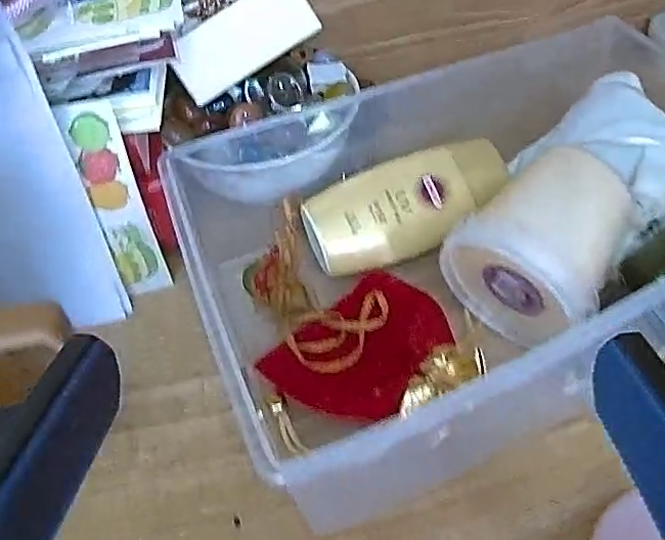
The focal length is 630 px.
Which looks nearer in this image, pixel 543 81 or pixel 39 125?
pixel 39 125

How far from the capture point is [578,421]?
0.240m

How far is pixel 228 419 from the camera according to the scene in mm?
260

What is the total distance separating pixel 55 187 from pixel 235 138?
83mm

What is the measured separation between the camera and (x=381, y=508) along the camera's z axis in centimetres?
22.3

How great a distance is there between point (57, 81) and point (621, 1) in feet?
1.261

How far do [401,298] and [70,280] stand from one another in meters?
0.155

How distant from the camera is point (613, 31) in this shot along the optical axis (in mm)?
306

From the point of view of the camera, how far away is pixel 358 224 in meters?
0.288

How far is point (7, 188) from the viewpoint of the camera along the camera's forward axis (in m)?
0.242

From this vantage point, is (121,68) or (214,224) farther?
(214,224)

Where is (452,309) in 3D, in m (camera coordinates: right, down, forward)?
(0.054, 0.019, 0.283)

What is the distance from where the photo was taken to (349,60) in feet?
1.245

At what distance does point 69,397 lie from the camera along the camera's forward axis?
3.58 inches

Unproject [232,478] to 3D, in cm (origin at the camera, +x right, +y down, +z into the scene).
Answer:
(-4.0, 8.4, 24.1)

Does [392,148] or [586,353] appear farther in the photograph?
[392,148]

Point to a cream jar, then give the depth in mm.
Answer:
[537, 237], 219 mm

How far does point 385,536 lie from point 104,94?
0.214 meters
